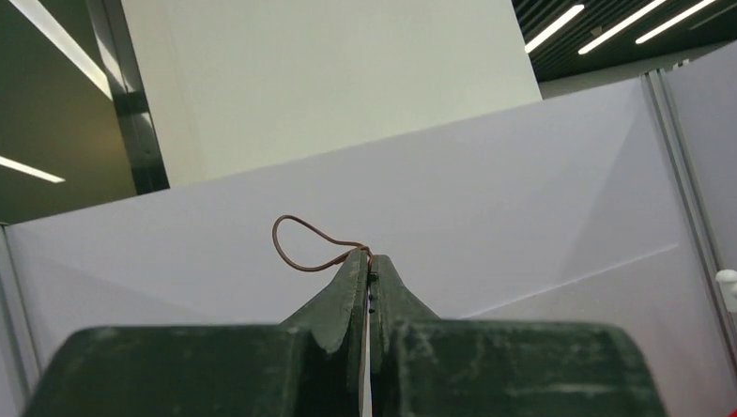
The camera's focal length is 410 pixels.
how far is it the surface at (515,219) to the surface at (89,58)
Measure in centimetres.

~83.8 cm

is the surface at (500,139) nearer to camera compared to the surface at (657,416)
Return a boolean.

False

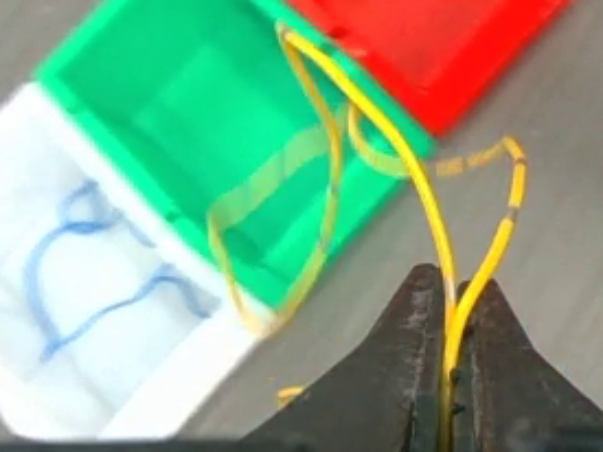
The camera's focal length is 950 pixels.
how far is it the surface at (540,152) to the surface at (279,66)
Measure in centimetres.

~16.7 cm

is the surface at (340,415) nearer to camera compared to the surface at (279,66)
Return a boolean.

True

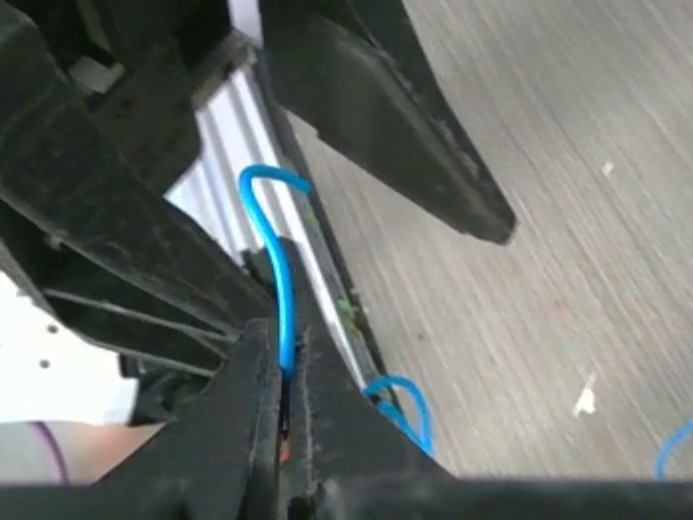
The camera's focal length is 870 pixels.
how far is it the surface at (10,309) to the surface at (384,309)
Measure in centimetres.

~22.0 cm

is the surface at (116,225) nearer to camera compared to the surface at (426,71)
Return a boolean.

True

